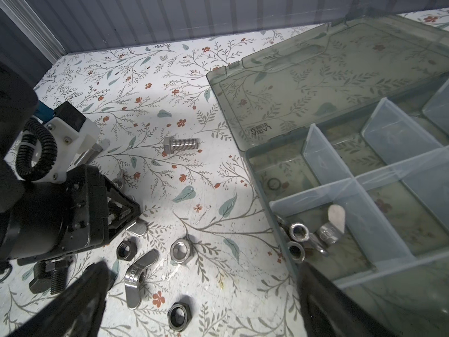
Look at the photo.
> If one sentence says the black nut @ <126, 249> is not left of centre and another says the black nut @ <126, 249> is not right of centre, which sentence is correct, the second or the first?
The second.
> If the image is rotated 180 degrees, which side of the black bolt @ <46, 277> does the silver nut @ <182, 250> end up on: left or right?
Left.
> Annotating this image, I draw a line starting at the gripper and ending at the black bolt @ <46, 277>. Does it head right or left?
Left.
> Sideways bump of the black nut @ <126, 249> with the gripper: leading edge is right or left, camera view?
Left.
